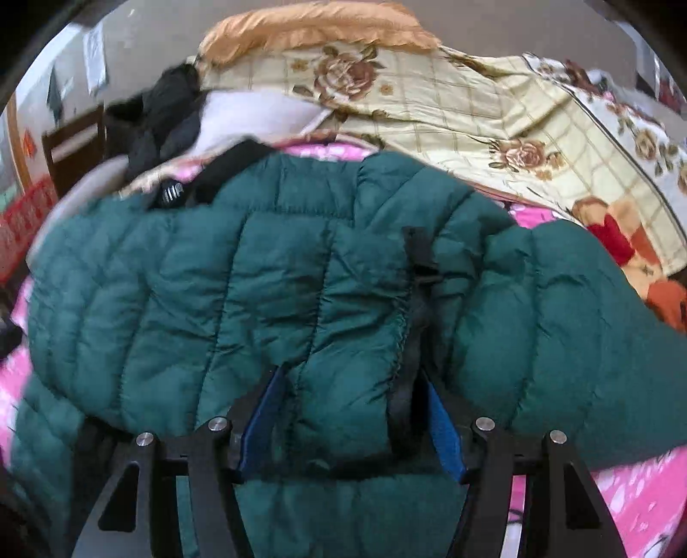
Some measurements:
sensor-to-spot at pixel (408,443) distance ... 3.7 in
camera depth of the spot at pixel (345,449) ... 3.7 in
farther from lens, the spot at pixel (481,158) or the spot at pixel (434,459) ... The spot at pixel (481,158)
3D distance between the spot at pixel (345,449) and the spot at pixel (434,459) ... 1.6 in
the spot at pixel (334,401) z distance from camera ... 3.9 in
